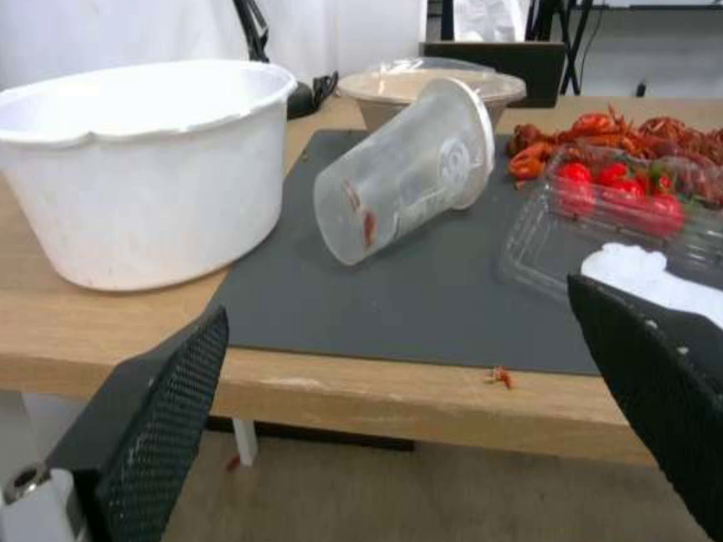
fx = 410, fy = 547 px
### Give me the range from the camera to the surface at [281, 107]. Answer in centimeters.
Looks like 30.6 centimeters.

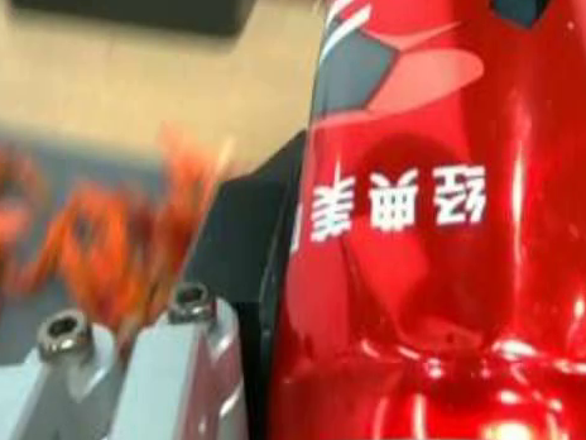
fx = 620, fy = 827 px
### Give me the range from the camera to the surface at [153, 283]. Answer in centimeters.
Looks like 38.4 centimeters.

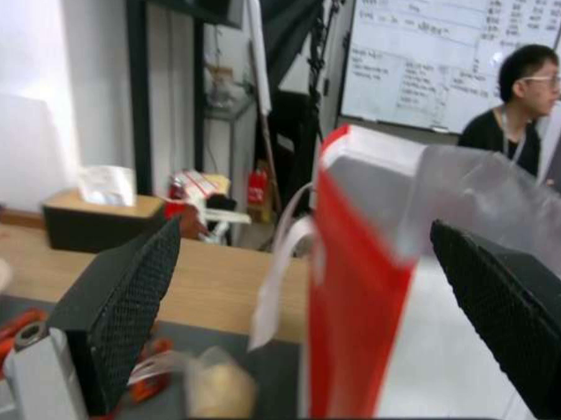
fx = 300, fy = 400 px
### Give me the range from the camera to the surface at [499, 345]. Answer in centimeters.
Looks like 8.7 centimeters.

